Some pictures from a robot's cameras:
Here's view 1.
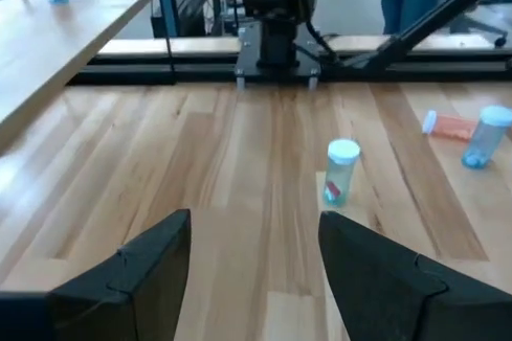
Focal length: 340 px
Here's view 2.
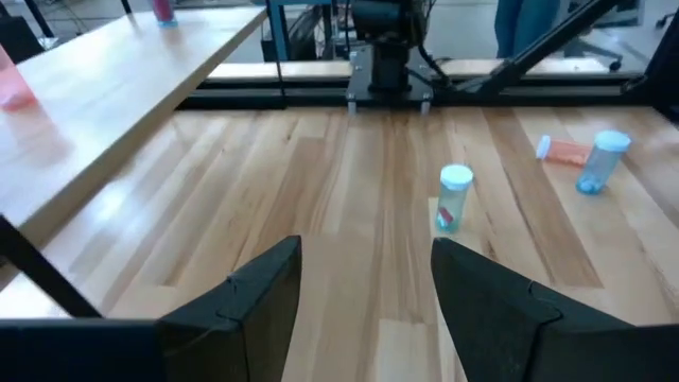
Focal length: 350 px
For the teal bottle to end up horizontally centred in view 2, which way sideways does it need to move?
Left
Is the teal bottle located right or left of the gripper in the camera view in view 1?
Right
